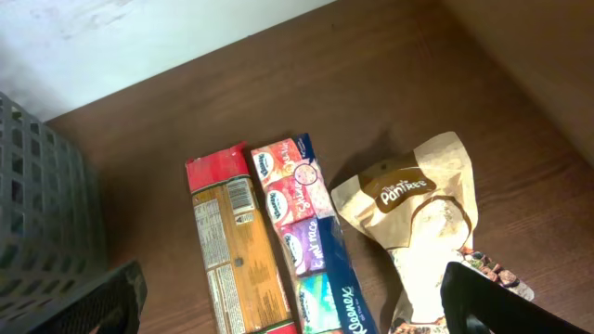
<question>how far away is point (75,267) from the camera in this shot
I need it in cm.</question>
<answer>approx. 34.4 centimetres</answer>
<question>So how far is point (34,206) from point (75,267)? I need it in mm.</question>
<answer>approx. 84 millimetres</answer>
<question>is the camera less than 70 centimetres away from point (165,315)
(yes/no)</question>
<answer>yes</answer>
